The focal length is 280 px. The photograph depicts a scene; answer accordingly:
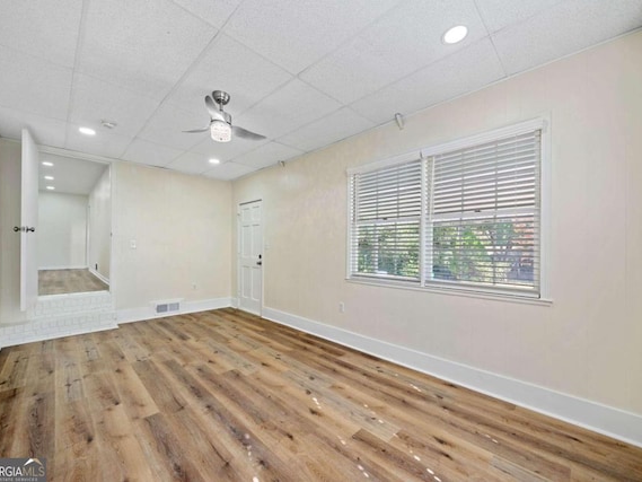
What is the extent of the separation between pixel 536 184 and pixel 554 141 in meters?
0.33

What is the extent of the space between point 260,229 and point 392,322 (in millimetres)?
3069

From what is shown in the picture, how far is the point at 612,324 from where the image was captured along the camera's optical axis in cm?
177

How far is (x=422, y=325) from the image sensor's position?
2.77m

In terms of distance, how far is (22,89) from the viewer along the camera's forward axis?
2590 mm

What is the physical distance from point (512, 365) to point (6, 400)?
410cm

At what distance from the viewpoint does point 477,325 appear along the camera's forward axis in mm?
2369

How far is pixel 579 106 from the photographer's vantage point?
1.91 m

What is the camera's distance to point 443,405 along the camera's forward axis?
2.16 metres

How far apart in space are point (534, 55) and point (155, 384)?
4129 millimetres

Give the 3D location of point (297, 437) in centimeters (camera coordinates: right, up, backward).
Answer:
(-15, -130, -185)

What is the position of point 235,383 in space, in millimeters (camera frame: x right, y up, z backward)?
(-780, -1311, -2605)

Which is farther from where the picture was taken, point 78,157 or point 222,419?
point 78,157

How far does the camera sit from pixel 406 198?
2.99 m

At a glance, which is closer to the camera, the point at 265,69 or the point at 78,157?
the point at 265,69

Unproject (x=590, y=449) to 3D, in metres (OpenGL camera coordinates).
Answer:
(1.69, -1.31, -1.65)

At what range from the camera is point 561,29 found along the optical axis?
1.73 meters

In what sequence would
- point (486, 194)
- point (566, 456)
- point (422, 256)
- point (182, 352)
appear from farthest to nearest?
point (182, 352) > point (422, 256) > point (486, 194) > point (566, 456)

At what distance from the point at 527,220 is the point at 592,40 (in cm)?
127

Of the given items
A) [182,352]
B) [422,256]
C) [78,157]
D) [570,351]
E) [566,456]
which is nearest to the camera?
[566,456]

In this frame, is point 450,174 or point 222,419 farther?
point 450,174

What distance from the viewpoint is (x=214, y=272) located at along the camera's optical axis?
5.81m

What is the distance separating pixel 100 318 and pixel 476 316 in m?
5.12
